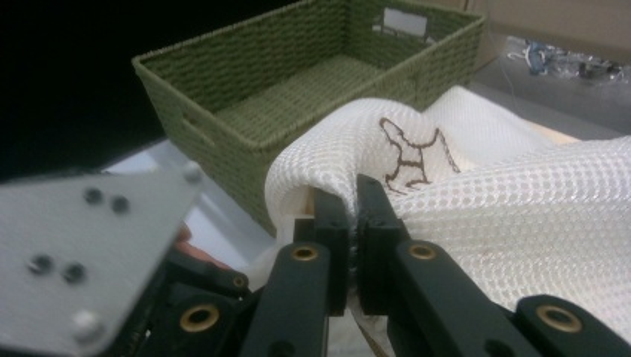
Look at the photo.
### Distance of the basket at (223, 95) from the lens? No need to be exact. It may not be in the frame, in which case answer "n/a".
48 centimeters

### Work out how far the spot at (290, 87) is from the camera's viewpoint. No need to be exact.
53 centimeters

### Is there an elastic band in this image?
No

